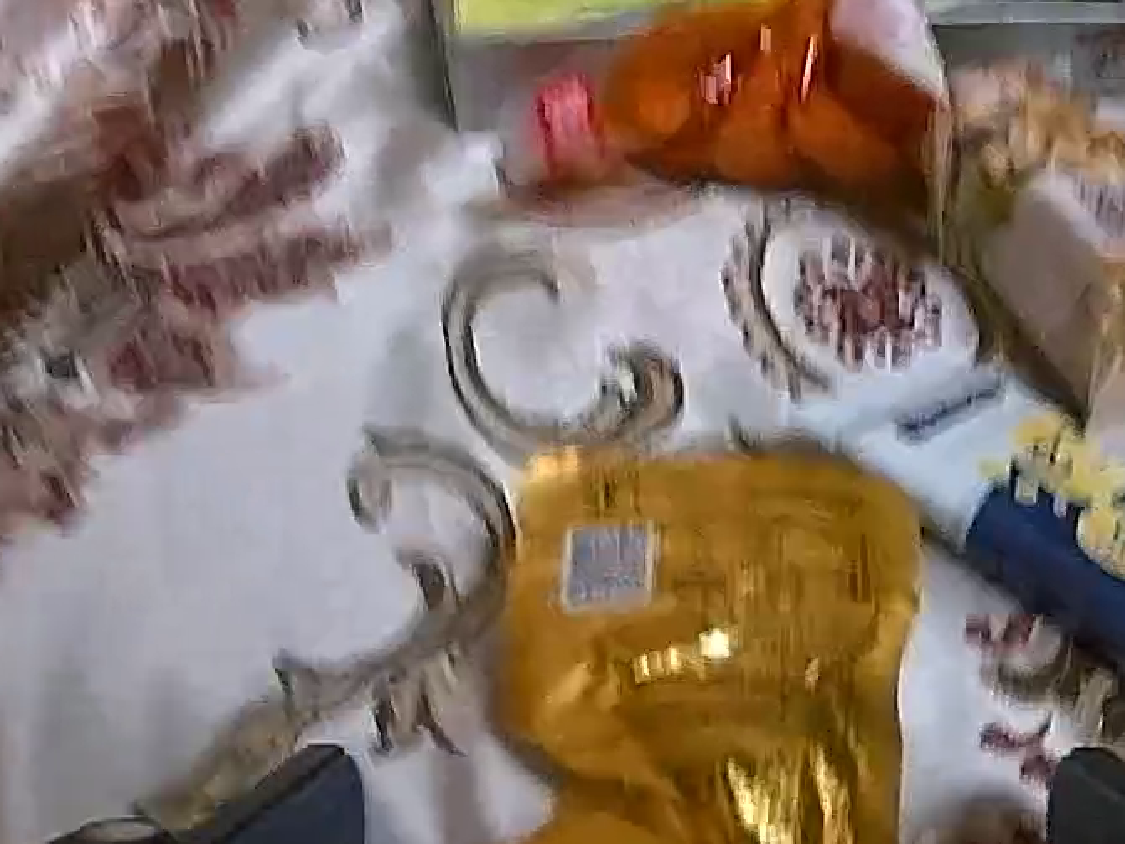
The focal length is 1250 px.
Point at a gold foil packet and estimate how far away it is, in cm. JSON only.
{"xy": [711, 619], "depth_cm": 17.4}
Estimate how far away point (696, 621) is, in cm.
17.4
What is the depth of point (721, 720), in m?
0.16
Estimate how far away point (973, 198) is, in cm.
26.7
